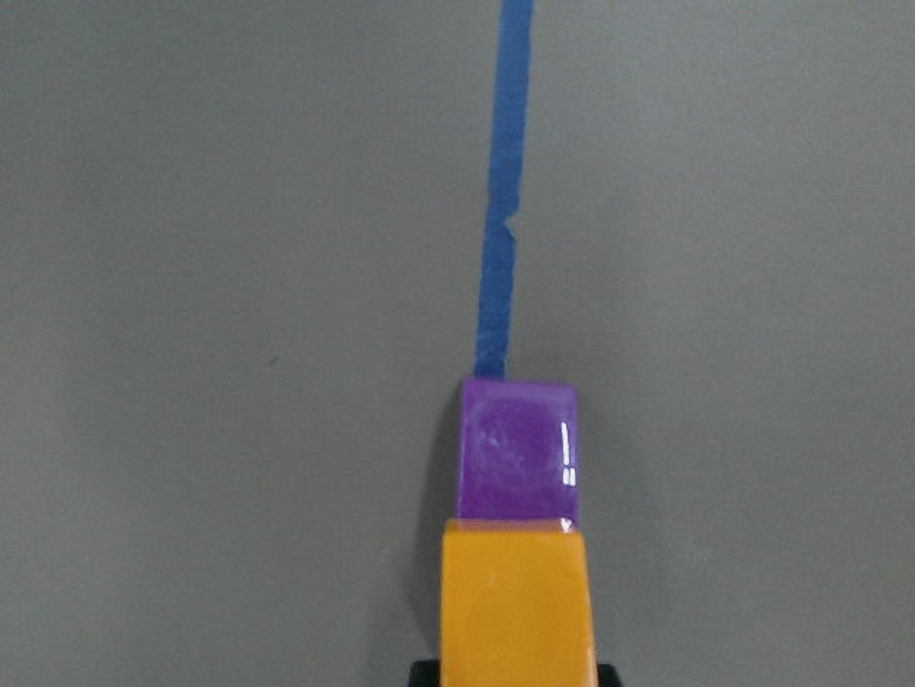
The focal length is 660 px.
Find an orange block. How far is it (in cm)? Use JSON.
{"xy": [516, 600], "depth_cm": 14.5}
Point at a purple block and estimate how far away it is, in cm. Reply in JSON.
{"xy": [519, 425], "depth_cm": 17.9}
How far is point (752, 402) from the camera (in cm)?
19.8
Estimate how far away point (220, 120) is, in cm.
19.8
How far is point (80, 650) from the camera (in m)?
0.200
